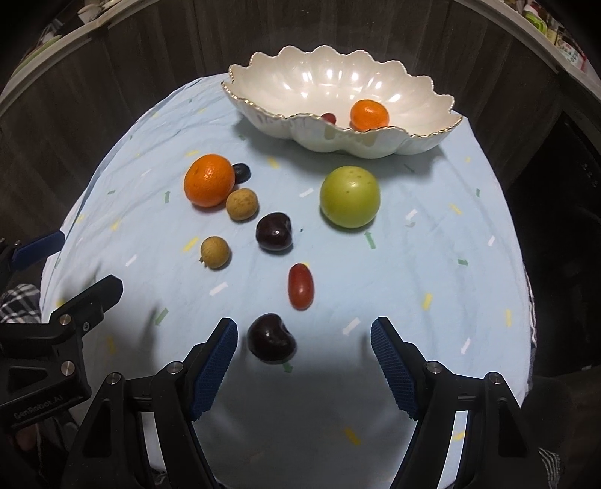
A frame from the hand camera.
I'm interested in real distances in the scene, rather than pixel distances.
Query: How far is the spot at <366, 103> to the spot at <374, 356>?
Result: roughly 25.2 centimeters
Query: Check which of the spot at <366, 103> and the spot at <419, 294> is farther from the camera.
Result: the spot at <366, 103>
Query: what depth is the spot at <182, 360> at
Result: roughly 13.3 centimeters
Query: distance camera the spot at <313, 287>
Result: roughly 15.5 centimeters
